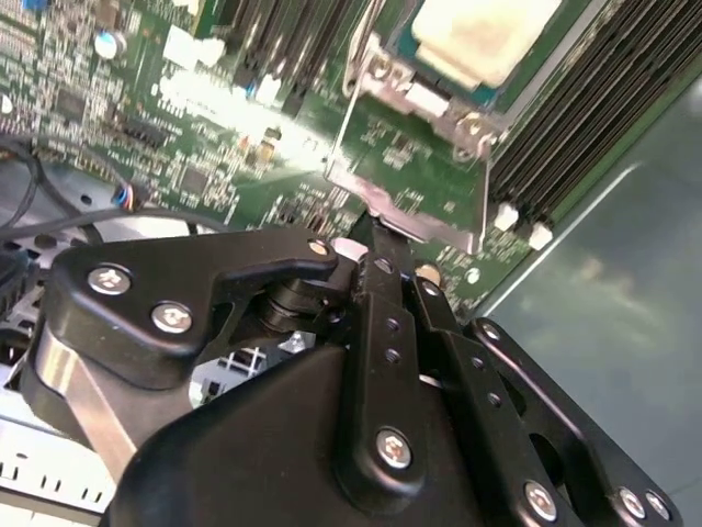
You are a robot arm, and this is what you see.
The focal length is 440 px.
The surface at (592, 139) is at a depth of 19 cm.
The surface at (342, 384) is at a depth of 8 cm.
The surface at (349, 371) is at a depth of 8 cm.
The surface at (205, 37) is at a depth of 15 cm.
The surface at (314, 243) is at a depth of 12 cm.
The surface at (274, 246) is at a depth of 11 cm.
